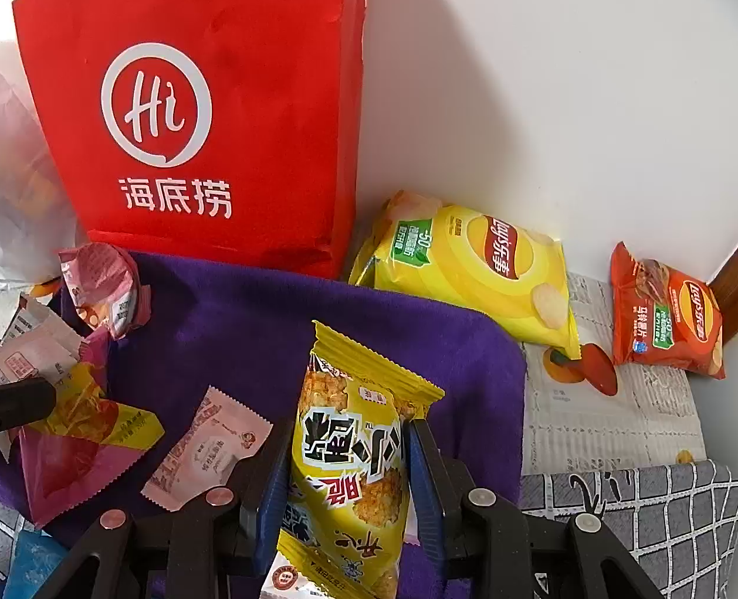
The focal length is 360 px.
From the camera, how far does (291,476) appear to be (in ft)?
0.299

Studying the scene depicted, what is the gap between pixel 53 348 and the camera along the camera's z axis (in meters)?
0.118

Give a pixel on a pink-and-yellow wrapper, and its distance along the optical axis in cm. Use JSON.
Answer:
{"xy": [74, 442], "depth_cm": 13.1}

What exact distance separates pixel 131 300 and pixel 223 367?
3.15 inches

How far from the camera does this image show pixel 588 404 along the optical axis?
0.237 m

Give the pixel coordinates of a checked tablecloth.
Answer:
(667, 518)

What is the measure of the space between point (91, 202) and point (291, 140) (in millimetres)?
180

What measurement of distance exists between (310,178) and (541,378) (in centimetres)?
21.3

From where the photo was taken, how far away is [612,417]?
0.759 feet

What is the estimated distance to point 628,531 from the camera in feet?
0.529

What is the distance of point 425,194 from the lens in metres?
0.305

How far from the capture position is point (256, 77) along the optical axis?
144mm

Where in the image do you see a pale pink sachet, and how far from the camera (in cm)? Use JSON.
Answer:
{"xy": [206, 456], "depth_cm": 16.3}

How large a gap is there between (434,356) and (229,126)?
0.185 meters

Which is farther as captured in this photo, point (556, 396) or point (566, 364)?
point (566, 364)

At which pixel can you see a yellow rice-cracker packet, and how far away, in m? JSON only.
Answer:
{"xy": [353, 465], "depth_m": 0.088}

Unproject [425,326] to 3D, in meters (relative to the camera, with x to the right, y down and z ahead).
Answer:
(0.037, 0.017, 0.234)

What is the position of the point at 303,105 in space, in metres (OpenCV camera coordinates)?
(-0.030, -0.094, 0.154)

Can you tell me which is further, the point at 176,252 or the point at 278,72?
the point at 176,252

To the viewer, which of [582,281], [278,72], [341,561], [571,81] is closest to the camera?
[341,561]

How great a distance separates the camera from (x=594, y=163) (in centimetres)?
25.4
